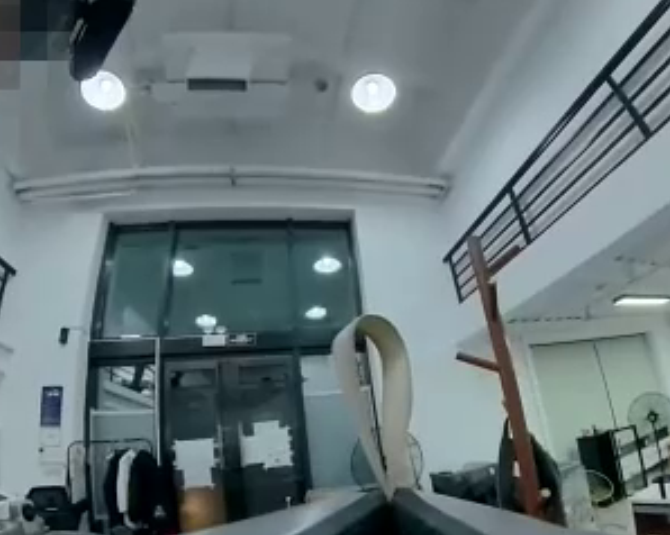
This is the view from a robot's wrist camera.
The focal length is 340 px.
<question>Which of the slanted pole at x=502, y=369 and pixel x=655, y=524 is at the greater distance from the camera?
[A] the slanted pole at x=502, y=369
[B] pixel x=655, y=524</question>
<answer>[B] pixel x=655, y=524</answer>
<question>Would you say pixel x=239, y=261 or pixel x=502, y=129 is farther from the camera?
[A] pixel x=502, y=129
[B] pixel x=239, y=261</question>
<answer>[B] pixel x=239, y=261</answer>
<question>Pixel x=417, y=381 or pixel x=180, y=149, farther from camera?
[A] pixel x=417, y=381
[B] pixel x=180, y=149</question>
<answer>[B] pixel x=180, y=149</answer>
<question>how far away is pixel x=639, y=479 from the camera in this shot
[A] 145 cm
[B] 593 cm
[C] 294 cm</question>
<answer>[C] 294 cm</answer>
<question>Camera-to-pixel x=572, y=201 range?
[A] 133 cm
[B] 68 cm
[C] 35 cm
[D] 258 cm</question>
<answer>[D] 258 cm</answer>
